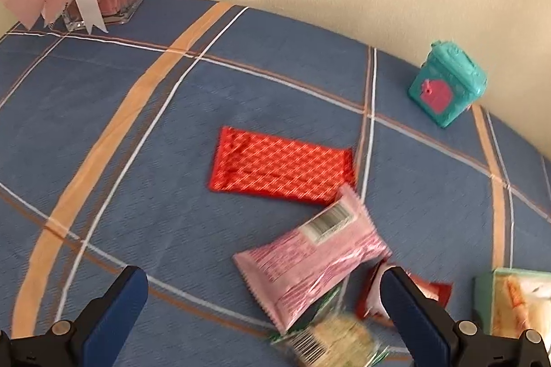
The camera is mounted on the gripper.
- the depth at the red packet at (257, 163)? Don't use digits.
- twenty-two centimetres
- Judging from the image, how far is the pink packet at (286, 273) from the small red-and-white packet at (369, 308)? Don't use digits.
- seven centimetres
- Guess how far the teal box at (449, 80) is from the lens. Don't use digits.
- twenty-five centimetres
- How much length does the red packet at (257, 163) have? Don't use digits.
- twelve centimetres
